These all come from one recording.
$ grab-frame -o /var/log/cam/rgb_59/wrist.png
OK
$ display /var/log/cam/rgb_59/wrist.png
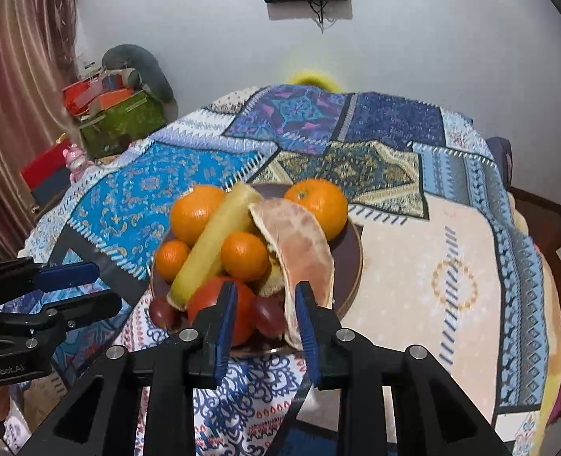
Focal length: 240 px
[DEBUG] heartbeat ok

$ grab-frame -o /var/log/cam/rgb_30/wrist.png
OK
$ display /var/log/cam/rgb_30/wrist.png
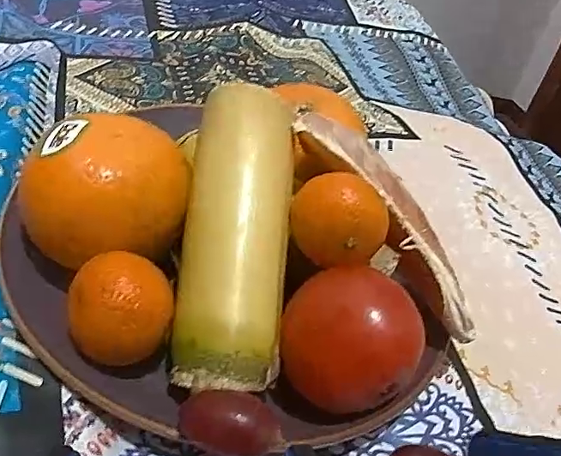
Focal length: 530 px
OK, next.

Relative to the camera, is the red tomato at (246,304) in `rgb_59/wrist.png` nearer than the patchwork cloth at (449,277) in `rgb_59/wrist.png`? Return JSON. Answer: {"value": true}
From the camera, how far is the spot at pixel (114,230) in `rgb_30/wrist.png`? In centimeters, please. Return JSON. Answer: {"value_cm": 16.9}
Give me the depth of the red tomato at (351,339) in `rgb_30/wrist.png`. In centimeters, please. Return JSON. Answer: {"value_cm": 15.5}
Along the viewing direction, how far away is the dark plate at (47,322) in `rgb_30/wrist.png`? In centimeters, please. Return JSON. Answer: {"value_cm": 16.5}
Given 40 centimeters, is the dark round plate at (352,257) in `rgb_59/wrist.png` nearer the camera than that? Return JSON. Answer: {"value": true}
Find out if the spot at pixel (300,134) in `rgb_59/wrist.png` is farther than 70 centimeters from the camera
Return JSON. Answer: {"value": false}
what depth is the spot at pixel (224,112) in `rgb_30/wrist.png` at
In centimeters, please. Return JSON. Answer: {"value_cm": 18.9}
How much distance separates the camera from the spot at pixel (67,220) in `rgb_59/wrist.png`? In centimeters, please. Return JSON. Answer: {"value_cm": 27.2}
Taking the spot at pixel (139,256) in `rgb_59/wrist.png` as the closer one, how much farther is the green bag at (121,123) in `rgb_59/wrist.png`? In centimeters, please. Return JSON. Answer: {"value_cm": 86.5}
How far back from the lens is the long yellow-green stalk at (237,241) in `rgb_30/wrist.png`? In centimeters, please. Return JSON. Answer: {"value_cm": 16.8}
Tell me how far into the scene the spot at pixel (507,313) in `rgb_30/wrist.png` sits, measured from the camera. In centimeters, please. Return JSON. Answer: {"value_cm": 26.2}
